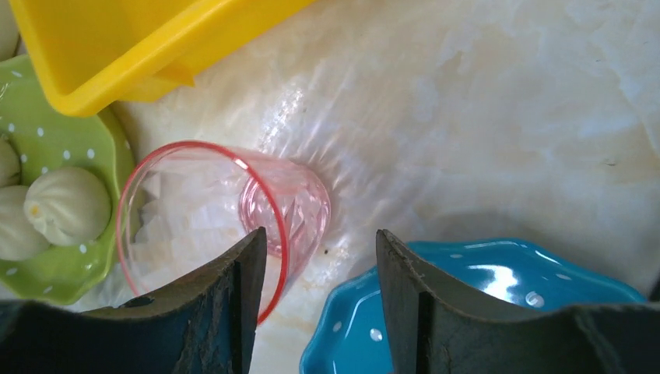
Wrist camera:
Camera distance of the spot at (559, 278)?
163 millimeters
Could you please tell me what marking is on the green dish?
Small white dots
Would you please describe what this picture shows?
A black two-fingered gripper is over a pale, shiny surface with a clear cup lying on its side, a blue dish with light dots, part of a yellow container, and a green dish holding white, rounded items.
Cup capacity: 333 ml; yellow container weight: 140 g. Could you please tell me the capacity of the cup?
333 ml
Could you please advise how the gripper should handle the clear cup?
Grip it gently by its side wall, squeezing only as firmly as needed to keep it from slipping.
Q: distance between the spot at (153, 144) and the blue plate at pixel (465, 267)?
228 millimeters
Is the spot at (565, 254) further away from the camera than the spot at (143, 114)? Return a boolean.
false
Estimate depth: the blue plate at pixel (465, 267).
180 millimeters
